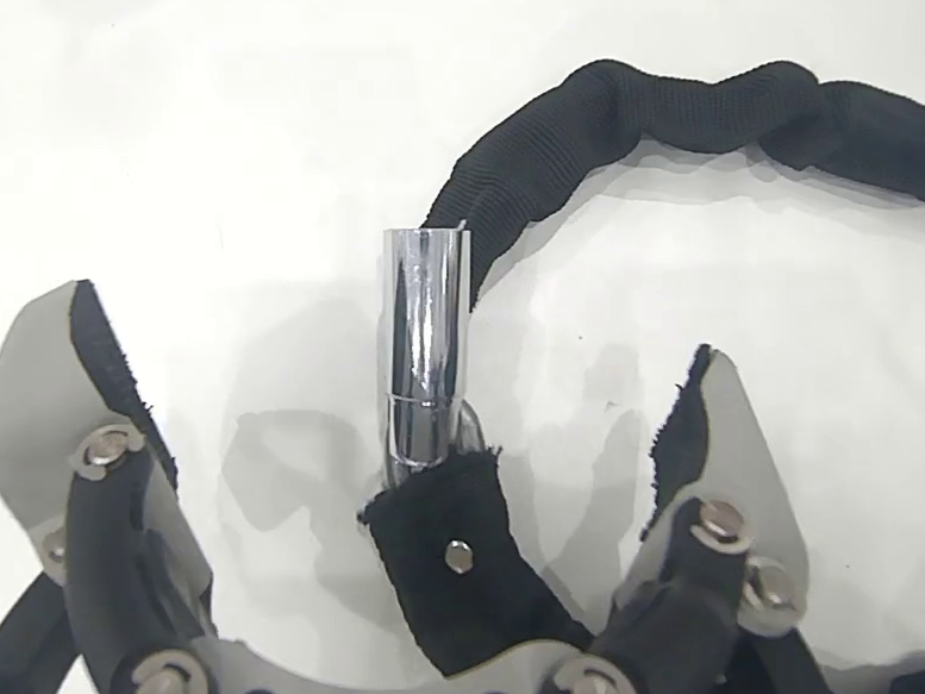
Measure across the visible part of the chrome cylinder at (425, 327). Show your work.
Physical span ≈ 4.9 cm
Endpoints: (420, 229), (434, 464)
Span in the image = sqrt((434 - 420)^2 + (464 - 229)^2) = 235 px
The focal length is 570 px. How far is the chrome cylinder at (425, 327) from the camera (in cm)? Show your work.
Distance from the camera = focal length * physical span / span in the image = 570 * 4.9 / 235 = 11.9 cm
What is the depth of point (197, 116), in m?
0.18
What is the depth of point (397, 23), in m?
0.18
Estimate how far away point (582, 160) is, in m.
0.14
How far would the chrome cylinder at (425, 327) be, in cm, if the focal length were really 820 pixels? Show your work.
Distance from the camera = focal length * physical span / span in the image = 820 * 4.9 / 235 = 17.1 cm
